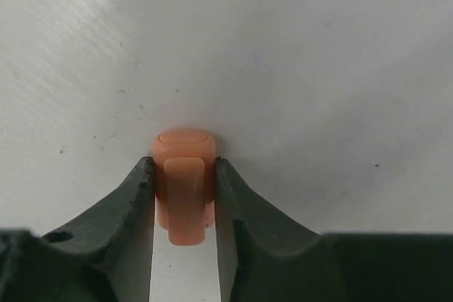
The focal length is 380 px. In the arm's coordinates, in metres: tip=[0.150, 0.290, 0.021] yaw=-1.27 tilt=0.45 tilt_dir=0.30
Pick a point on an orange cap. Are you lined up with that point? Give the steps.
Orange cap: pixel (183, 152)
Where the gripper would land: (186, 166)
Gap right in the picture ≈ -0.001 m
Gap up in the picture ≈ 0.014 m
Picture right, in the arm's axes = (cos(yaw), sin(yaw)) = (cos(-1.27), sin(-1.27)) = (0.296, -0.955)
Picture up, in the arm's axes = (-sin(yaw), cos(yaw)) = (0.955, 0.296)
Move = gap right × picture right + gap up × picture up = -0.001 × (0.296, -0.955) + 0.014 × (0.955, 0.296) = (0.013, 0.005) m
Target = tip + move = (0.150, 0.290) + (0.013, 0.005) = (0.163, 0.295) m
Distance to move = √(0.013² + 0.005²) = 0.014 m
Lined up (within 0.02 m)? 0.014 < 0.02, so yes
